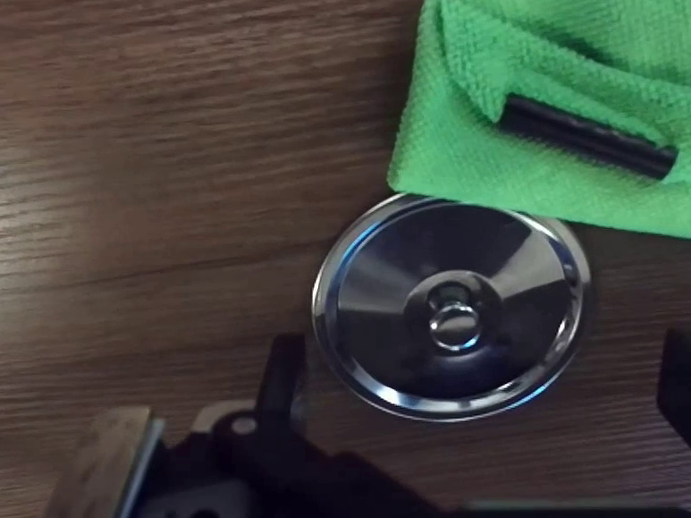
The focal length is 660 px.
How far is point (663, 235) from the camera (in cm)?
22.3
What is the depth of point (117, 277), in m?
0.233
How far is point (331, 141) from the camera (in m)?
0.208
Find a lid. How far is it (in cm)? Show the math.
Pixel: (453, 281)
Edges: (314, 289), (579, 336)
Span in the image = √((579 − 314)² + (336 − 289)²) = 269 px
True span ≈ 9.7 cm
Distance = focal length × true span ÷ span in the image = 660 × 9.7 ÷ 269 = 23.8 cm
